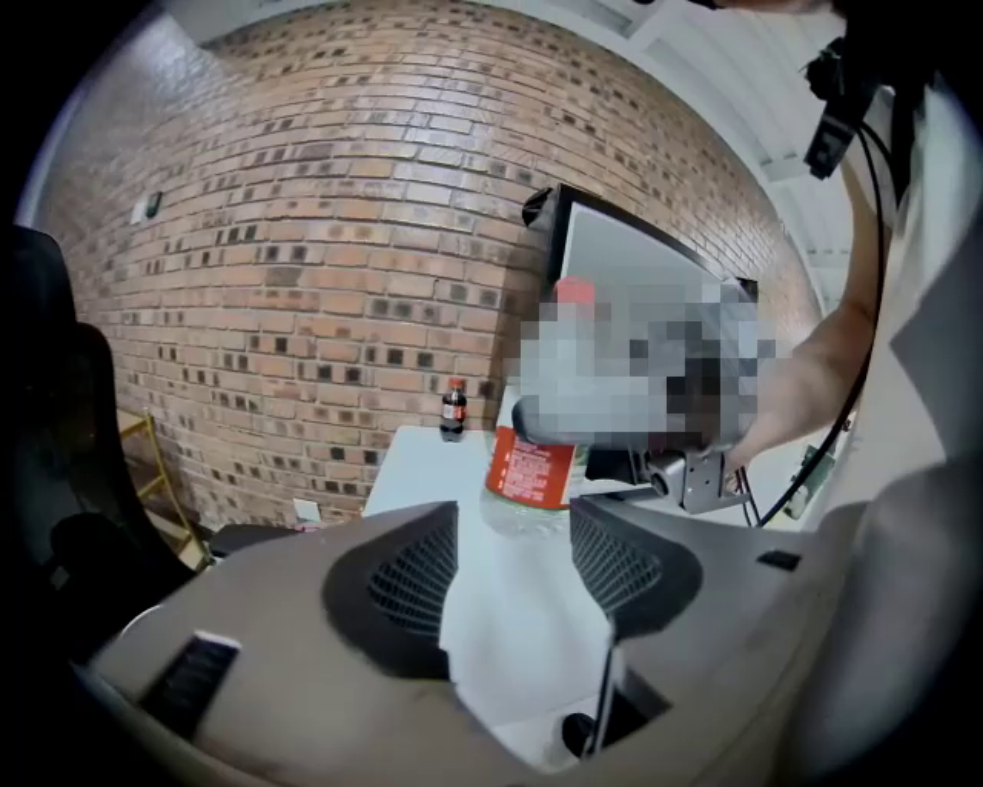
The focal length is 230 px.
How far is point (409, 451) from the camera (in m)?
0.485
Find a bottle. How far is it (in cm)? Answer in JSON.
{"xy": [455, 403], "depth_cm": 53.0}
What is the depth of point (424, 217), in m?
0.476
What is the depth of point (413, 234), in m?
0.482
